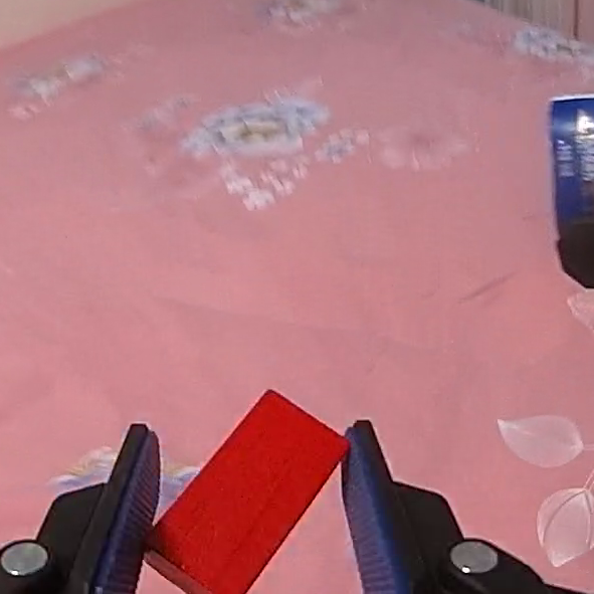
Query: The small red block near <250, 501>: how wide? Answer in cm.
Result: I'd say 1.9 cm.
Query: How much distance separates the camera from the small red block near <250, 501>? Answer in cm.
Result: Estimated at 10.4 cm.
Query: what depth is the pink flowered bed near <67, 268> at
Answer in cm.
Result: Somewhere near 68.3 cm.
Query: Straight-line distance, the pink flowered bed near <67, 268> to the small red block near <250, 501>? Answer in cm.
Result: I get 62.0 cm.
